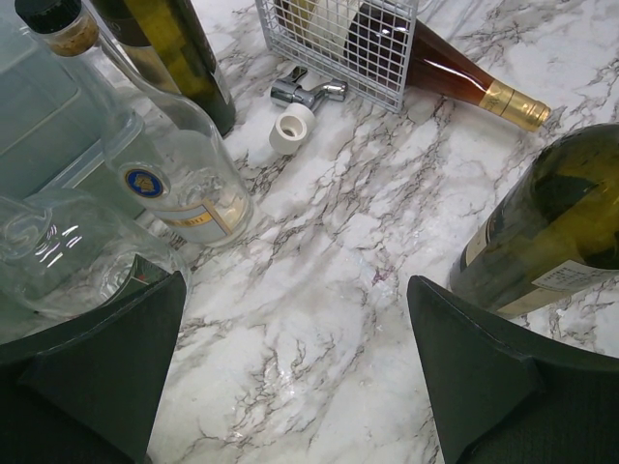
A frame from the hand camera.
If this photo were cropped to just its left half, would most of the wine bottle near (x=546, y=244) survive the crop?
no

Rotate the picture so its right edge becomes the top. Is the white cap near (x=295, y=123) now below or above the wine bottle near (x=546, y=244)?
below

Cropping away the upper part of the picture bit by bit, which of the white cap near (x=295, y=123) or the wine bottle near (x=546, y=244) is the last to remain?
the wine bottle

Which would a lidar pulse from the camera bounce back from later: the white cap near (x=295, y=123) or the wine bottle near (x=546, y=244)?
the white cap

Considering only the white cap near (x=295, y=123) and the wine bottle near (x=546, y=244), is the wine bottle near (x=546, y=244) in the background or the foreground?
the foreground

